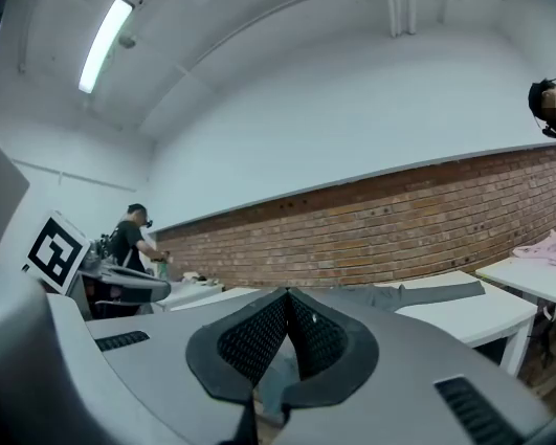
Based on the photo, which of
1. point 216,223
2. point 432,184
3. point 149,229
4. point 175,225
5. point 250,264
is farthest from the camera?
point 149,229

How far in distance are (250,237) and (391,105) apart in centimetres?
146.6

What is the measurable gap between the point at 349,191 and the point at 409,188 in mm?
404

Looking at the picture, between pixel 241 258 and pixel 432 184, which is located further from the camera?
pixel 241 258

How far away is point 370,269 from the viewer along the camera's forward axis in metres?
0.894

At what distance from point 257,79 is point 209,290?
2.165 meters

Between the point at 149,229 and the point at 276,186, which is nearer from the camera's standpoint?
the point at 276,186

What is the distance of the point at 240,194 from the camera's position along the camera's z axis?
1.254 metres

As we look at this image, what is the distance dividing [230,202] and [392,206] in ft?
3.950

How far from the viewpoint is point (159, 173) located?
6.964 feet

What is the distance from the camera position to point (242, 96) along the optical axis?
1.391m

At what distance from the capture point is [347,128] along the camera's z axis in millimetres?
888

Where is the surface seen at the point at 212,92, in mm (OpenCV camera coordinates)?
(-915, -1718, 1661)

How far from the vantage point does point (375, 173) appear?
816 millimetres

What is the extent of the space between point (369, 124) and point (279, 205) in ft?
2.870

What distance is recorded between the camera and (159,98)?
1.617 m

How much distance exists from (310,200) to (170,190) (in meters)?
1.855

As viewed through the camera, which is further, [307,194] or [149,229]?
[149,229]

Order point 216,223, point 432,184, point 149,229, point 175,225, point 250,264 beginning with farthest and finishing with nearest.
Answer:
point 149,229 → point 175,225 → point 216,223 → point 250,264 → point 432,184

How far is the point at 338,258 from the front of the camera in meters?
0.997

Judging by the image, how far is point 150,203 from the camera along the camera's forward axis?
86.68 inches

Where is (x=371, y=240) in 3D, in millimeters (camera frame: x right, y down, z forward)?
(588, 119, 907)

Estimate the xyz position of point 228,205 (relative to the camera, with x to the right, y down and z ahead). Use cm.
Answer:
(-41.7, -13.9, 130.6)
